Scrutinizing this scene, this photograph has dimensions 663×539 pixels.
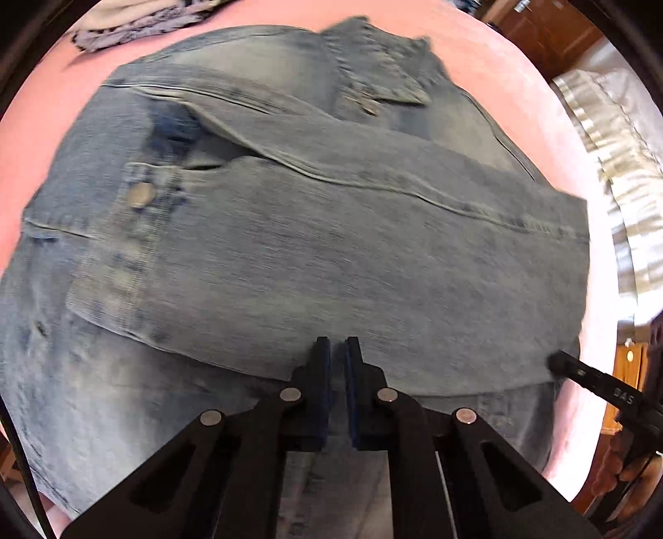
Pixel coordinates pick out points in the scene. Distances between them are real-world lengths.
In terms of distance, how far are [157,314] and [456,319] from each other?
17.8 centimetres

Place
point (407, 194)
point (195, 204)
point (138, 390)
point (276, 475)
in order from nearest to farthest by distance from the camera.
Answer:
1. point (276, 475)
2. point (138, 390)
3. point (195, 204)
4. point (407, 194)

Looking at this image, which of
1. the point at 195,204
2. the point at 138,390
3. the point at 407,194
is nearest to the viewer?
the point at 138,390

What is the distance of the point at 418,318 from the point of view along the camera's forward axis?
144mm

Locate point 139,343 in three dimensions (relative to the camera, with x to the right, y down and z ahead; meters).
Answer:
(-0.101, 0.033, 0.105)

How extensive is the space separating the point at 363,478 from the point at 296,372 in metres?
0.088

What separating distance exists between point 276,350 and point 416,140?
0.190 metres

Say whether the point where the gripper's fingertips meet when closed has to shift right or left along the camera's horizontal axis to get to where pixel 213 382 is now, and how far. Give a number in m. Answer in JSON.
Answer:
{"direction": "left", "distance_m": 0.058}

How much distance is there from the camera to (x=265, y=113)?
0.151 meters

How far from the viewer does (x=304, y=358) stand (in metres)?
0.125

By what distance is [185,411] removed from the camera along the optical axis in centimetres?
10.3

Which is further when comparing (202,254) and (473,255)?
(473,255)

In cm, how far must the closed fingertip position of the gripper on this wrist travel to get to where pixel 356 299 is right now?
2.9

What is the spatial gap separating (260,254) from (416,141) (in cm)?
15.7

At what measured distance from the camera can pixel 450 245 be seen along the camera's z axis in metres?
0.163

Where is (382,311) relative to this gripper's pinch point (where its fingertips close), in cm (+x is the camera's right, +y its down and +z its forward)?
(3.0, -1.7, 1.0)

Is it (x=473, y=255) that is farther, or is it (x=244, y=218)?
(x=473, y=255)

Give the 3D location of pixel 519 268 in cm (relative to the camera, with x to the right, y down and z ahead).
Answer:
(16.4, -1.1, 17.8)

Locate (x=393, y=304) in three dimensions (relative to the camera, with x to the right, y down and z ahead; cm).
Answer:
(3.6, 1.3, 14.3)

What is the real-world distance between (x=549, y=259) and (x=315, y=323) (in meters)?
0.243

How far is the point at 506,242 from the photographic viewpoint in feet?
0.593

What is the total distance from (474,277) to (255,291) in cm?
14.6

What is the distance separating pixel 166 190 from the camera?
0.411 ft

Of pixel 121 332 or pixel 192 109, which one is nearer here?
pixel 121 332

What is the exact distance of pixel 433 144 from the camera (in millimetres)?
186

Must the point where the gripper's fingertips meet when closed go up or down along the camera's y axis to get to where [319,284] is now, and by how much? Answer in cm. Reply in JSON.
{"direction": "up", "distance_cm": 3.3}

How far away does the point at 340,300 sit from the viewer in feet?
0.446
